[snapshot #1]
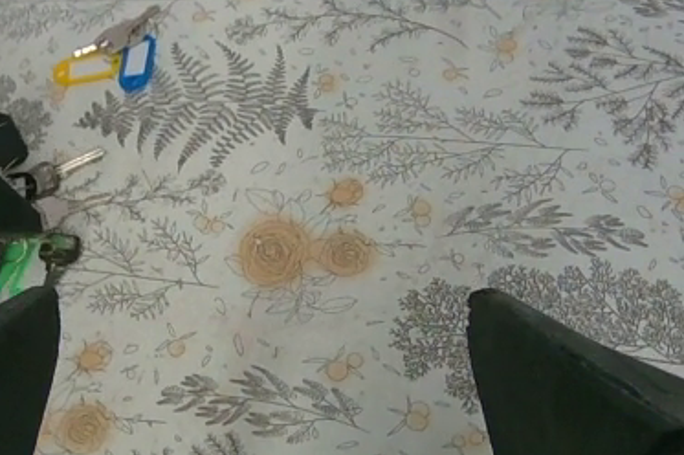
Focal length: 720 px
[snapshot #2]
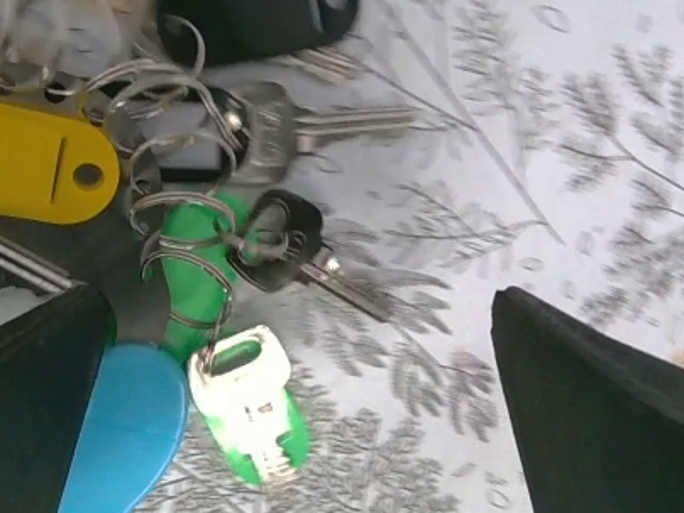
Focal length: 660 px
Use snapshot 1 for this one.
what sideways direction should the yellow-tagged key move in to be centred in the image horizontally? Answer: Right.
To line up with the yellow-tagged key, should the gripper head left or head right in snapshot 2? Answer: Left.
